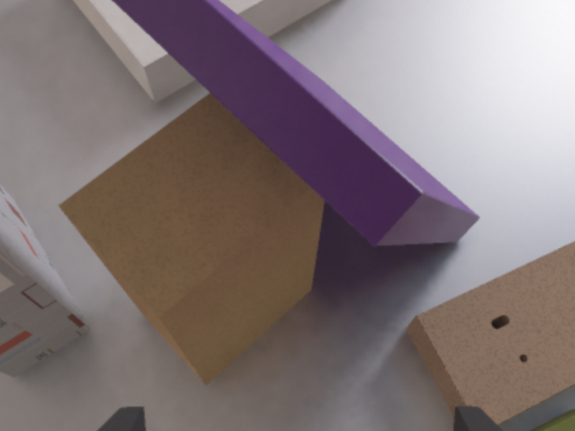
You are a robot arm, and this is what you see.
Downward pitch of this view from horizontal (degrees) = 66
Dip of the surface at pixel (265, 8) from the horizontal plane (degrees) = 90
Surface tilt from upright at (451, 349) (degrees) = 90
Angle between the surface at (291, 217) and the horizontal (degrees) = 90
